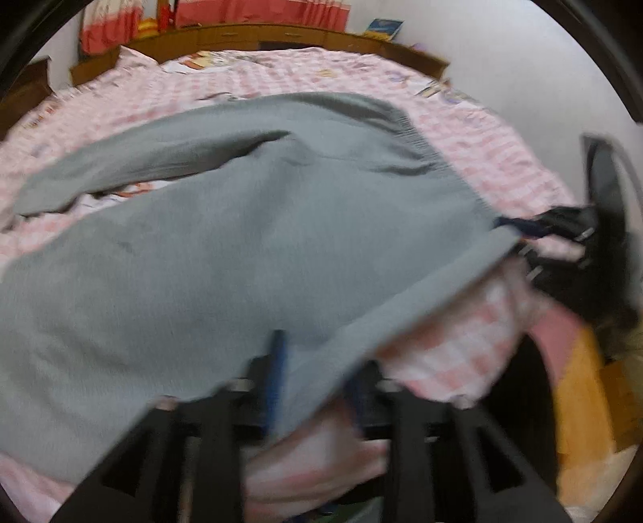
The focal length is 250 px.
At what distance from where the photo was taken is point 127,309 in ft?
0.35

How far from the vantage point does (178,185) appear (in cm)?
14.6

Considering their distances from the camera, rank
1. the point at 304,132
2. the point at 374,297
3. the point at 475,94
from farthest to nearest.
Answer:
the point at 475,94
the point at 304,132
the point at 374,297

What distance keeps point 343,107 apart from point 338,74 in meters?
0.34

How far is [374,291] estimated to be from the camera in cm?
14.6

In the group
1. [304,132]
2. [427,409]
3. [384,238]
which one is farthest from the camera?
[304,132]

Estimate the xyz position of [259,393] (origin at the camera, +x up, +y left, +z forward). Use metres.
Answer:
(-0.042, 0.018, 0.078)

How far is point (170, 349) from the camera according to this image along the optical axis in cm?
10.8

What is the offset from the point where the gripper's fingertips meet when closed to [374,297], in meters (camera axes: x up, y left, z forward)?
(0.021, -0.038, 0.014)

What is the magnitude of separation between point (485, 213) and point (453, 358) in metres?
0.18

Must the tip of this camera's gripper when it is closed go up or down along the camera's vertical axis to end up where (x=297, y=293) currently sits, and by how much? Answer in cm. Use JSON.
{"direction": "up", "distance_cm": 2.4}

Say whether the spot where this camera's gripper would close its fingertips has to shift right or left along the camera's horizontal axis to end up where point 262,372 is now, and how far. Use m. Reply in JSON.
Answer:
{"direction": "left", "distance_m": 0.019}

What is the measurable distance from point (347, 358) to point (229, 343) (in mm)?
59

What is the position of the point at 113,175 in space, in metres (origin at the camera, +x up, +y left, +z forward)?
(0.082, 0.163, 0.142)

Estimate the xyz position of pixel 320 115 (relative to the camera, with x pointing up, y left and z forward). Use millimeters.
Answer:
(211, -12, 280)

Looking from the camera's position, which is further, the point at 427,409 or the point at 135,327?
the point at 135,327

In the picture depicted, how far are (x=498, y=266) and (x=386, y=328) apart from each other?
0.16 meters

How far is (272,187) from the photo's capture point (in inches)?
6.22

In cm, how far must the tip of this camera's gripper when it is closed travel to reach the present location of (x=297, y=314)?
1.5

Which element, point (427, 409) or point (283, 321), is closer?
point (427, 409)

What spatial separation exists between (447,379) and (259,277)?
13.1 centimetres

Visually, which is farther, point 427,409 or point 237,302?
point 237,302

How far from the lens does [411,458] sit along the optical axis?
0.05 metres

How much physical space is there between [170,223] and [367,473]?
0.18 meters

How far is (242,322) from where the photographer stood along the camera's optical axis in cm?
12.3

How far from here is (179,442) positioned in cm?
5.6

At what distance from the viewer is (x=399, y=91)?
0.50 meters
